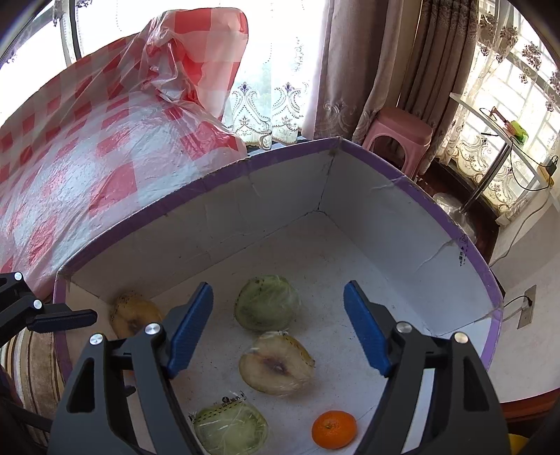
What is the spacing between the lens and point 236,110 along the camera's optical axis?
900mm

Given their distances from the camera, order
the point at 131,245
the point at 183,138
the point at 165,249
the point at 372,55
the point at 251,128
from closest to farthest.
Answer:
1. the point at 131,245
2. the point at 165,249
3. the point at 183,138
4. the point at 372,55
5. the point at 251,128

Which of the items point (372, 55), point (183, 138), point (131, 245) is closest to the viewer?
point (131, 245)

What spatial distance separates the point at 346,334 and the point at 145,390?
8.02 inches

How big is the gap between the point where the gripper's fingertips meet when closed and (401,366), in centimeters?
8.8

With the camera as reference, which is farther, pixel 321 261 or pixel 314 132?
pixel 314 132

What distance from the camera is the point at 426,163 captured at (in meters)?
1.12

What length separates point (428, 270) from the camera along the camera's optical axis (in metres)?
0.18

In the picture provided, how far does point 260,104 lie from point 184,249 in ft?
3.06

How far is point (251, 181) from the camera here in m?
0.19

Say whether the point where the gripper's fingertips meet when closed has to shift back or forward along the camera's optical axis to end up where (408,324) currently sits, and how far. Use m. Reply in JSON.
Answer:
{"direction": "back", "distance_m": 0.059}

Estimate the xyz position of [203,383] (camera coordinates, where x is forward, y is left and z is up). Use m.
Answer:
(0.163, 0.075, -0.151)

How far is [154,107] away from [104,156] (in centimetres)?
12.6

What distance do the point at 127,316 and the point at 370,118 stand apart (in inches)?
41.49

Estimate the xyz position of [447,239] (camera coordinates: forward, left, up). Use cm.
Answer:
(15.7, -15.8, -0.9)

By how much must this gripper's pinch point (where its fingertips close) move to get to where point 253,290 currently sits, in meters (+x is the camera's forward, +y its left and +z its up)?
(0.062, 0.024, -0.019)

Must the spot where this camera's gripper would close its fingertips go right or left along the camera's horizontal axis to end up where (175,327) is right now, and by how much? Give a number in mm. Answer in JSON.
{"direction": "left", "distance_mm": 43}

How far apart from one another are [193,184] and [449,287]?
10.12 inches

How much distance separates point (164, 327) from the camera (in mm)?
72

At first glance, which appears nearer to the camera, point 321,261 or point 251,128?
point 321,261

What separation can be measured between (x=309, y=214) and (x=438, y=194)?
4.568 feet

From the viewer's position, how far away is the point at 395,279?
226 millimetres

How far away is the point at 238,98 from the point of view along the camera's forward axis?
2.784 ft

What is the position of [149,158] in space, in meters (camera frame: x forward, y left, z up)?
(0.181, 0.132, 0.073)

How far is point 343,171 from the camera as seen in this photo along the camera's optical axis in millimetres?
223

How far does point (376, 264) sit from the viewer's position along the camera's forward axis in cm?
24.4

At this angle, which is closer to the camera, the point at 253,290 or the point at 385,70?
the point at 253,290
